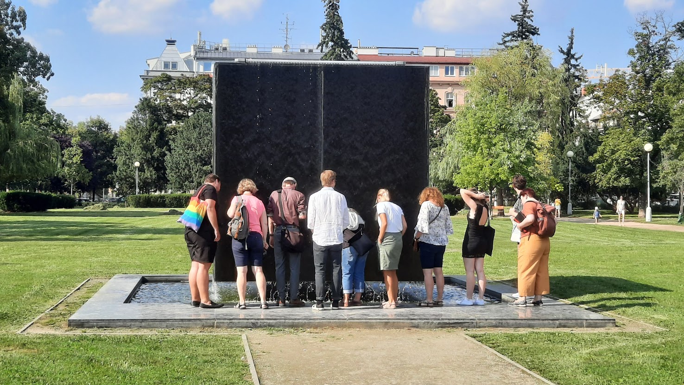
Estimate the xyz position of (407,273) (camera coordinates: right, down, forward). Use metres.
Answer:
(1.01, 1.25, 10.62)

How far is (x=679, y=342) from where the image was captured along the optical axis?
24.3 feet

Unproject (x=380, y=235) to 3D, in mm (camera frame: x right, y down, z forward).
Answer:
(505, 565, 8961)

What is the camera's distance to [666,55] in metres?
52.0

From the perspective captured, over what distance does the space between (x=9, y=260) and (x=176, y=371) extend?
38.0 ft

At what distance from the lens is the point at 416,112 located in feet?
34.3

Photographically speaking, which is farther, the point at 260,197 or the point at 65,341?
the point at 260,197

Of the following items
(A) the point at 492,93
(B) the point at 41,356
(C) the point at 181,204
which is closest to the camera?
(B) the point at 41,356

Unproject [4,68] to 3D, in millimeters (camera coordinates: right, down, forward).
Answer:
(-14481, -5298, 29469)

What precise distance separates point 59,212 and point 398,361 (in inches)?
1864

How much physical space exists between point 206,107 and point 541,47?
38.6m

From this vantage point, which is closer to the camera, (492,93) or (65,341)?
(65,341)

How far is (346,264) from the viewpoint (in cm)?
927

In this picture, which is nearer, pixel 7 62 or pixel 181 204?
pixel 7 62

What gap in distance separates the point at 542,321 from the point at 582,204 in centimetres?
6138

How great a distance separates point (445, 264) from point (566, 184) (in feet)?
146

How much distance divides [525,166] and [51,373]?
42.2 m

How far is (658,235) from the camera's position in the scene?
1125 inches

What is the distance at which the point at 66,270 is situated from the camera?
13844 millimetres

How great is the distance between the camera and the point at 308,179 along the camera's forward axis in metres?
10.3

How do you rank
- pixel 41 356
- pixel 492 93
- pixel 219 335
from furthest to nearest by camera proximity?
pixel 492 93 → pixel 219 335 → pixel 41 356

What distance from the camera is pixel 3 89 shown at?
1096 inches

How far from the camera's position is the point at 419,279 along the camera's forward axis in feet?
35.1
